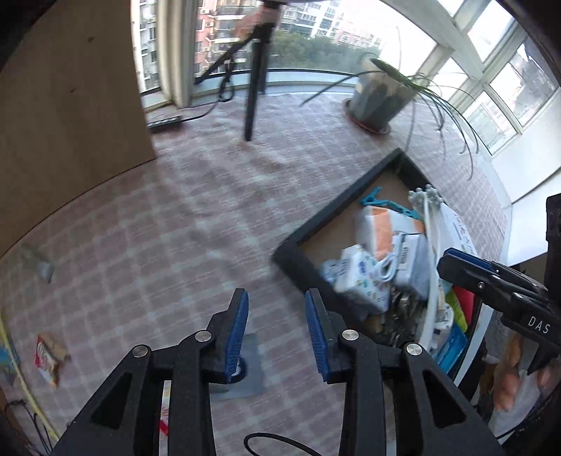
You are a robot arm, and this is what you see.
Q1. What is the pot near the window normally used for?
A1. Holding a growing plant

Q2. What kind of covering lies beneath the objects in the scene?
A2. The objects rest on a pale checkered cloth.

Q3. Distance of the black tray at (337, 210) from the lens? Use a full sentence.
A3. Looking through the camera, the black tray at (337, 210) is about 25.9 cm away.

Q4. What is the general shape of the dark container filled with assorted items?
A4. Rectangular

